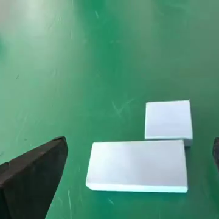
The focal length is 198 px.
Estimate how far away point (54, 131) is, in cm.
15.3
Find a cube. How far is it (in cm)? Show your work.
Location: (168, 119)
Edge pixels: (145, 120), (191, 120)
Apparent size = 191 − 145 = 46 px
True size ≈ 2.9 cm
Depth = focal length × true size / apparent size = 198 × 2.9 / 46 = 12.5 cm
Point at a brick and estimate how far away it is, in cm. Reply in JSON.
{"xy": [137, 165], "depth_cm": 11.3}
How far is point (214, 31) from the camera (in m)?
0.18
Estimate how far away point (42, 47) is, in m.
0.23
